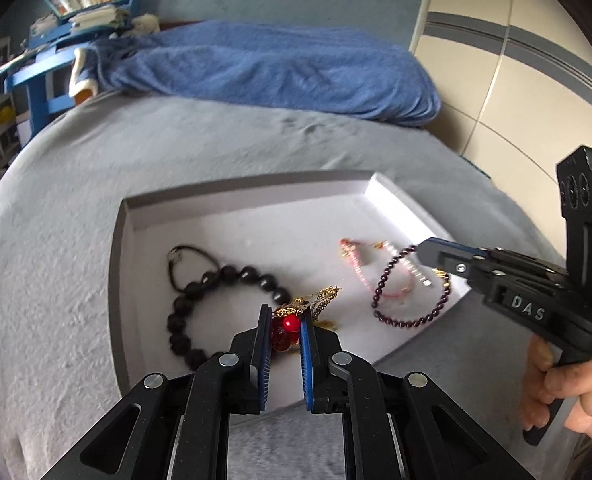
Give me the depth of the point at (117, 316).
11.0cm
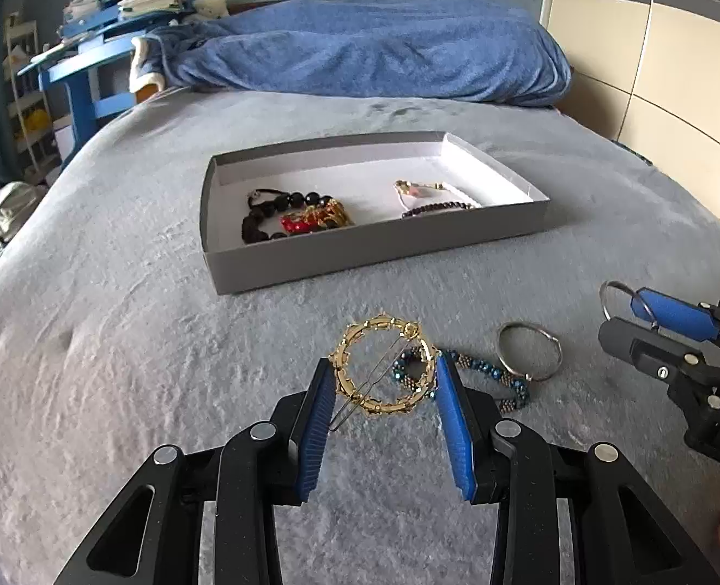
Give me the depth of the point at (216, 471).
6.9cm
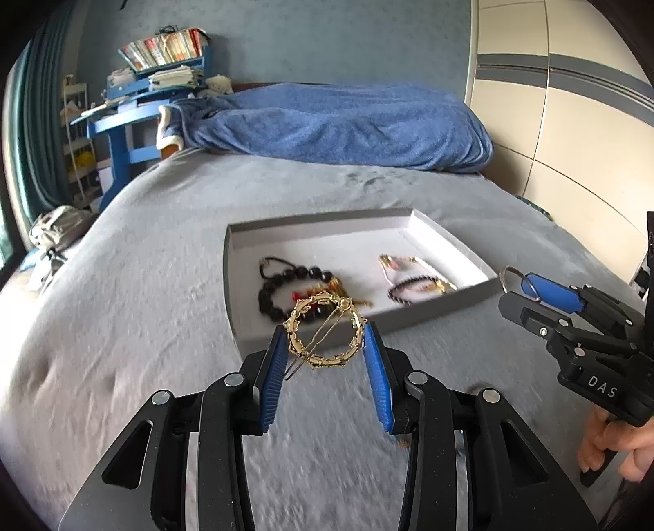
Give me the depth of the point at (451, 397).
6.7cm
